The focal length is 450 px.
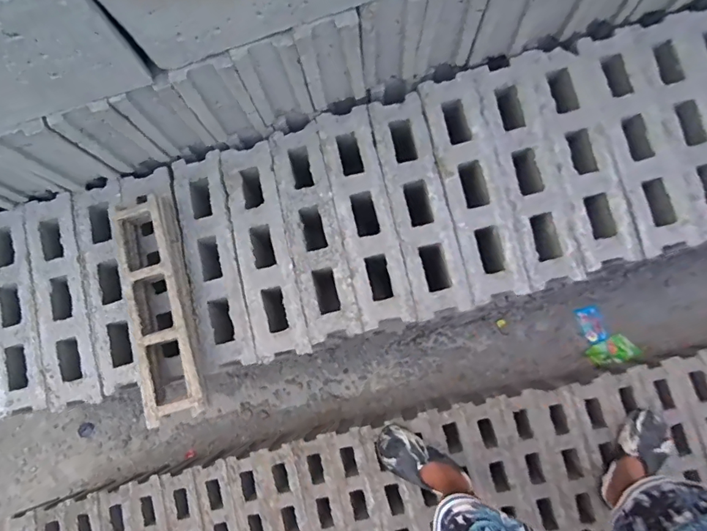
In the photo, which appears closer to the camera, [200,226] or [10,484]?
[200,226]

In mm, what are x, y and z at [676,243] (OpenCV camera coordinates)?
(554, -38, 777)

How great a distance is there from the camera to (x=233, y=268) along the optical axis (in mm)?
826

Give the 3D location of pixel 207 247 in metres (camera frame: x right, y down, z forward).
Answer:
(-0.271, -0.034, 0.843)

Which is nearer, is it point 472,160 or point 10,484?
point 472,160

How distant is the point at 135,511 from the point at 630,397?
4.790 feet

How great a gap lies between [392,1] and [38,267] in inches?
31.48

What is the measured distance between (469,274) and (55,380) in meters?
0.773

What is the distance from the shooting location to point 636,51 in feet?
2.662

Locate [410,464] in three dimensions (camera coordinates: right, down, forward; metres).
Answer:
(0.155, 0.538, 1.228)

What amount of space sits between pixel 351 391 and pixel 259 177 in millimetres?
972

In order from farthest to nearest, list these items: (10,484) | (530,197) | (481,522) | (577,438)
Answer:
(10,484) > (577,438) > (530,197) > (481,522)

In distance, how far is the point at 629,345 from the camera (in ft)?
5.093

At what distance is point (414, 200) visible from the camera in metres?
0.805

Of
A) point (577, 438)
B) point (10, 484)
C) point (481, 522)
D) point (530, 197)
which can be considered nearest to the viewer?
point (481, 522)

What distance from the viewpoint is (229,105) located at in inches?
30.70

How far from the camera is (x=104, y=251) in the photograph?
34.48 inches

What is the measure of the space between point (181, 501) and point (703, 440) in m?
1.475

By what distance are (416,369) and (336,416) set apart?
1.067ft

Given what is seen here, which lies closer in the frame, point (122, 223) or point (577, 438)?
point (122, 223)

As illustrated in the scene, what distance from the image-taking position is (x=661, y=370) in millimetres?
1275

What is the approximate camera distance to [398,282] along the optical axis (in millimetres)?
798

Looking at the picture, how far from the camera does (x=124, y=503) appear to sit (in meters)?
1.322
